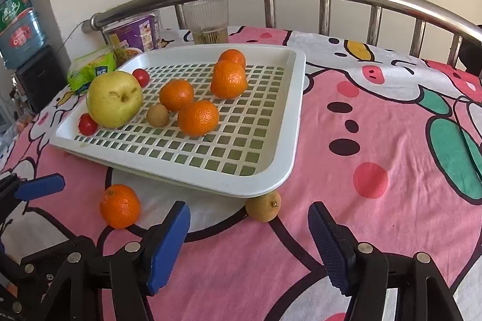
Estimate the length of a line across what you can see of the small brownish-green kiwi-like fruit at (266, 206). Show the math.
Real size ≈ 2.5 cm
Opposite edges: (247, 213), (281, 202)
Apparent size = √((281 - 247)² + (213 - 202)²) = 36 px
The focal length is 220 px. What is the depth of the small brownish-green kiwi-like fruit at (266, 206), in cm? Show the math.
Distance = focal length · real size / apparent size = 220 · 2.5 / 36 = 15.3 cm
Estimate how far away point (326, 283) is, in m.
0.118
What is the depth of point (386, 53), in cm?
36.7
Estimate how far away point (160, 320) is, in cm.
10.4
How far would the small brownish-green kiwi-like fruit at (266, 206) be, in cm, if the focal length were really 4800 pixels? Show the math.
Distance = focal length · real size / apparent size = 4800 · 2.5 / 36 = 333.3 cm
